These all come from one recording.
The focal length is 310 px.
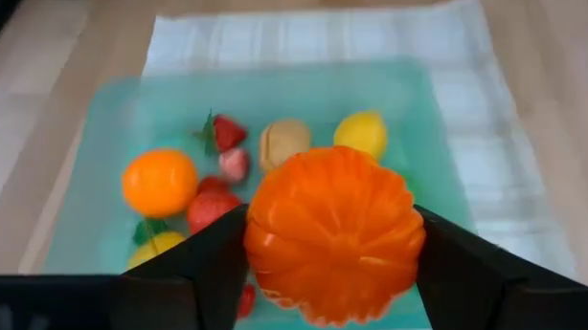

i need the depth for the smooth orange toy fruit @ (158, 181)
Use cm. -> 22
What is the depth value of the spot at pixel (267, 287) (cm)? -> 8
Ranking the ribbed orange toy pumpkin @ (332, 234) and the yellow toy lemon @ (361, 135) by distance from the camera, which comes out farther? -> yellow toy lemon
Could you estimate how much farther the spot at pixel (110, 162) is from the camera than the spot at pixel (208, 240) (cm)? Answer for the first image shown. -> 16
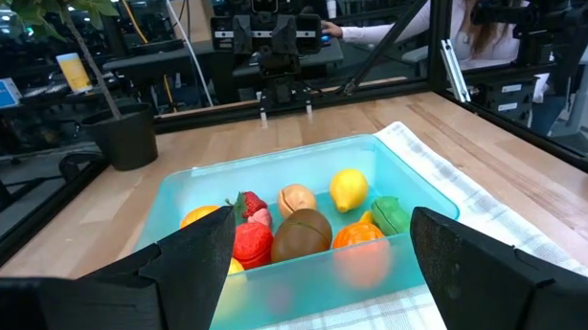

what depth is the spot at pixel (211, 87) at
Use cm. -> 106
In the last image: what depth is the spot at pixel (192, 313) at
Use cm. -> 7
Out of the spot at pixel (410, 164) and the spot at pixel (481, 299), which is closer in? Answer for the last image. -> spot at pixel (481, 299)
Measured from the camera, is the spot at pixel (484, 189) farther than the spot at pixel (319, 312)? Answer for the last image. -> Yes.
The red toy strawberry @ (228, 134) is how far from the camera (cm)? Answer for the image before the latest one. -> 27
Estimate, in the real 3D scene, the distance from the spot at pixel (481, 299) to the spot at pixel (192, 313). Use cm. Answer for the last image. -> 7
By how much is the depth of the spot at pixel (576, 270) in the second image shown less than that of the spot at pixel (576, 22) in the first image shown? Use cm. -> 11
